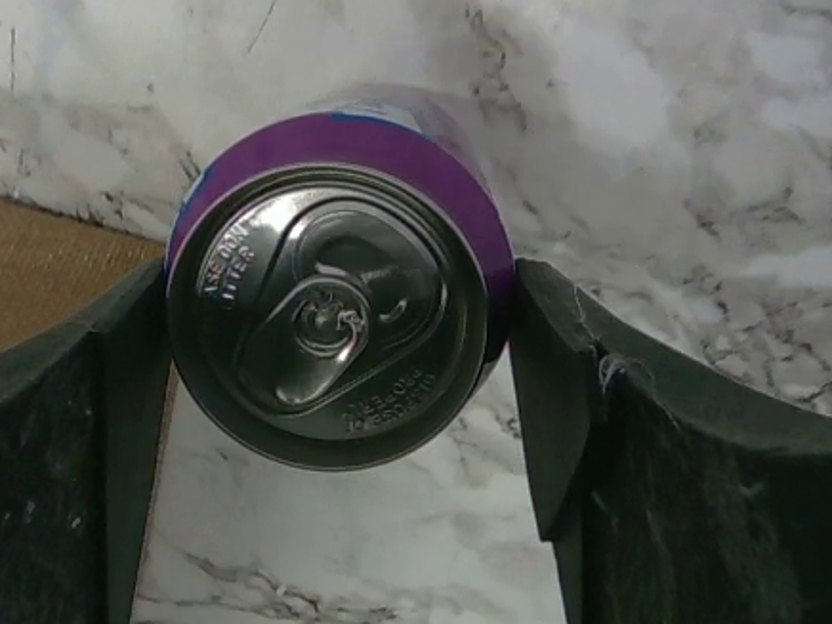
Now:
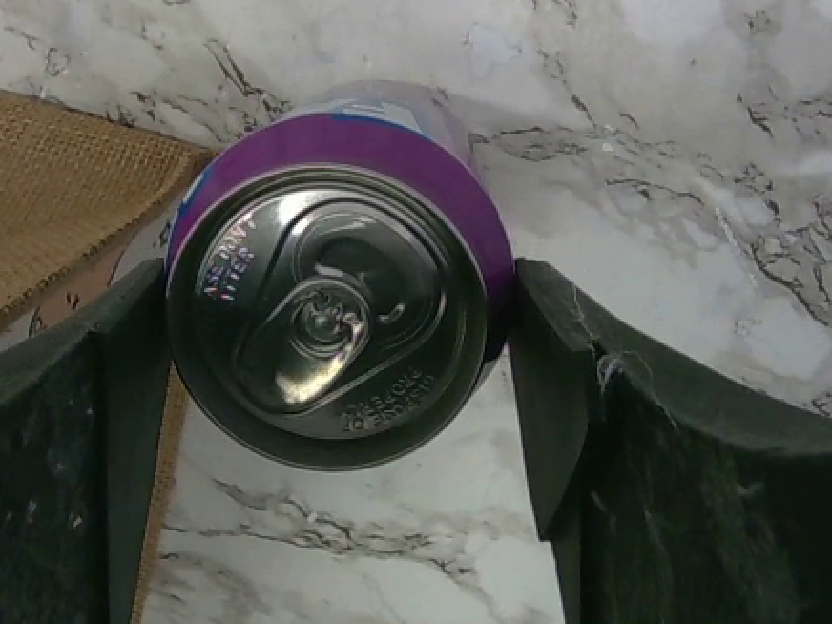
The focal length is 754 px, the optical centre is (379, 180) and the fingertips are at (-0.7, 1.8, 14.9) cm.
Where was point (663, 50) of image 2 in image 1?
[611, 158]
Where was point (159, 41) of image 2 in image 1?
[124, 145]
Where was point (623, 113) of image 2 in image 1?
[573, 217]
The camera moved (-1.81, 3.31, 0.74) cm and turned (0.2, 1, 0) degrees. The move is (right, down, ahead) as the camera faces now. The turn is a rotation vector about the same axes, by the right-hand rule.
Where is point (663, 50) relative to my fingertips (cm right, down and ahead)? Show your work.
In image 1: (611, 158)
Lens distortion: small
Without the rotation = (611, 158) rotated by (-0.2, -1, 0) degrees = (597, 161)
Shift in y = 161 - 50 = 111 px
Pixels from centre = 161 - 180 = -19 px
Depth = (focal length × move down - pixels from centre × move ahead) / shift = (754 × 3.31 - (-19) × 0.74) / 111 = (2495.74 - (-14.06)) / 111 = 2509.8 / 111 = 22.6 cm
Right of the camera = (x - centre x) × depth / focal length = (663 - 379) × 22.6 / 754 = 8.5 cm
Down from the camera = (y - centre y) × depth / focal length = (50 - 180) × 22.6 / 754 = -3.9 cm
Offset = (right, down, depth) - fingertips = (8.5, -3.9, 22.6) - (-0.7, 1.8, 14.9) = (9.2, -5.7, 7.7) cm
If I closed now, would that point be between the fingertips? no
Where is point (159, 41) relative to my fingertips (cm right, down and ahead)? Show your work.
In image 1: (124, 145)
Lens distortion: small
Without the rotation = (124, 145) rotated by (-0.2, -1, 0) degrees = (109, 147)
Shift in y = 147 - 41 = 106 px
Pixels from centre = 147 - 180 = -33 px
Depth = (focal length × move down - pixels from centre × move ahead) / shift = (754 × 3.31 - (-33) × 0.74) / 106 = (2495.74 - (-24.42)) / 106 = 2520.16 / 106 = 23.8 cm
Right of the camera = (x - centre x) × depth / focal length = (159 - 379) × 23.8 / 754 = -6.9 cm
Down from the camera = (y - centre y) × depth / focal length = (41 - 180) × 23.8 / 754 = -4.4 cm
Offset = (right, down, depth) - fingertips = (-6.9, -4.4, 23.8) - (-0.7, 1.8, 14.9) = (-6.2, -6.2, 8.9) cm
If I closed now, would that point be between the fingertips? no
